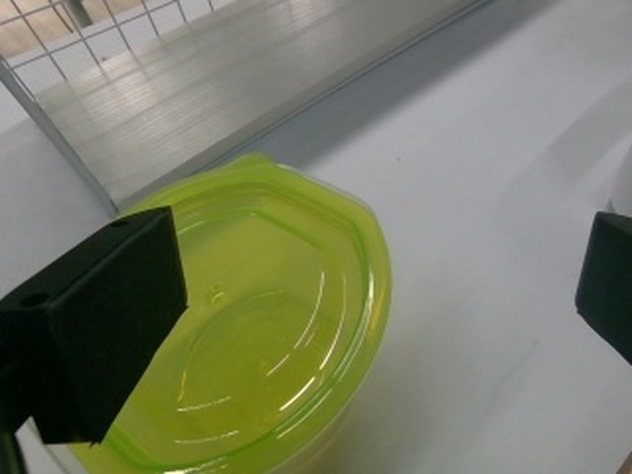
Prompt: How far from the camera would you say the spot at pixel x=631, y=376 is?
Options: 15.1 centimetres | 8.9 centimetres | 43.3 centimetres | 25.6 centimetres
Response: 15.1 centimetres

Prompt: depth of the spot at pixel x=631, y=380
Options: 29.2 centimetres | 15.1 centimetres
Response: 15.1 centimetres

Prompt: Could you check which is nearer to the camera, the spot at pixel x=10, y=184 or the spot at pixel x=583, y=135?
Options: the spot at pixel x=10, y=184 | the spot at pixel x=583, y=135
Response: the spot at pixel x=583, y=135

